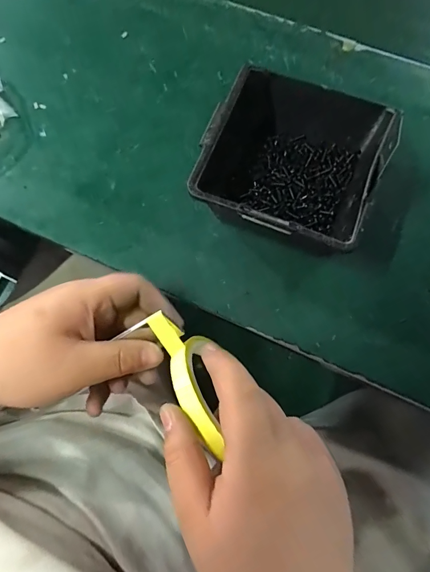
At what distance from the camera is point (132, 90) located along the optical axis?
352mm

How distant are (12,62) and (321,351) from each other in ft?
1.262

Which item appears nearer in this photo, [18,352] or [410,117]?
[18,352]

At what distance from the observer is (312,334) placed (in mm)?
290

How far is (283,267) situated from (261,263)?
0.018 metres

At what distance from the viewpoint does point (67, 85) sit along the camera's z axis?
1.174 feet

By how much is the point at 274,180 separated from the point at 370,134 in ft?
0.267

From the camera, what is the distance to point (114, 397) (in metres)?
0.372

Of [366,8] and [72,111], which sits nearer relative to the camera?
[72,111]

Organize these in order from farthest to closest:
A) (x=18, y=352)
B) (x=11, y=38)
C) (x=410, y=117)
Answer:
1. (x=11, y=38)
2. (x=410, y=117)
3. (x=18, y=352)

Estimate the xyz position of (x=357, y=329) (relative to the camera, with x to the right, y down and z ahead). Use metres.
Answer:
(0.109, 0.033, 0.293)

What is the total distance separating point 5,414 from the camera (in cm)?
36.8

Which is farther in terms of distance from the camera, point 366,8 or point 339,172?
point 366,8

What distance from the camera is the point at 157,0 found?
374mm

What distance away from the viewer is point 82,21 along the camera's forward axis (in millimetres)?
375

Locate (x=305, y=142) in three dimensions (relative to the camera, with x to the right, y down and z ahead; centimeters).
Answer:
(7.4, -11.7, 31.4)

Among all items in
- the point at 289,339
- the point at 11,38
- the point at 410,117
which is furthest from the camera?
the point at 11,38

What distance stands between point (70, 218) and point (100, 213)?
2.6 centimetres

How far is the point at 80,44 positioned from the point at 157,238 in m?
0.215

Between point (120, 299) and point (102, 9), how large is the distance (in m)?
0.310

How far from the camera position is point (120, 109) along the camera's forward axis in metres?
0.348

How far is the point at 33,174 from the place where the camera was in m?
0.336

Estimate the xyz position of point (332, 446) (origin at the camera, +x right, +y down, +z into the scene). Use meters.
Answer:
(0.121, 0.165, 0.394)
